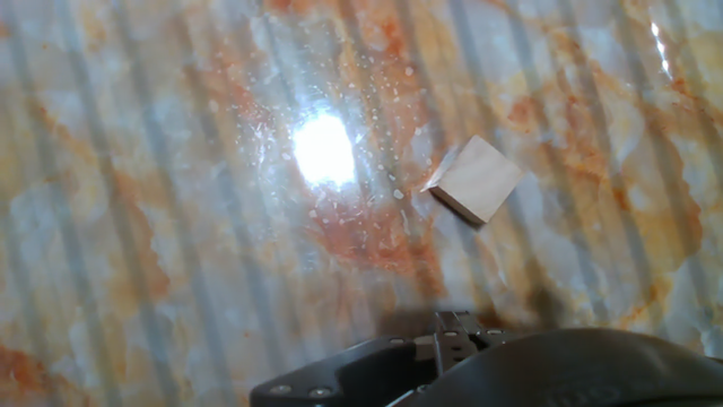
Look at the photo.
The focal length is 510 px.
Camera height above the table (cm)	42.9
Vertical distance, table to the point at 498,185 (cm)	4.8
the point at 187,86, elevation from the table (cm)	0.0
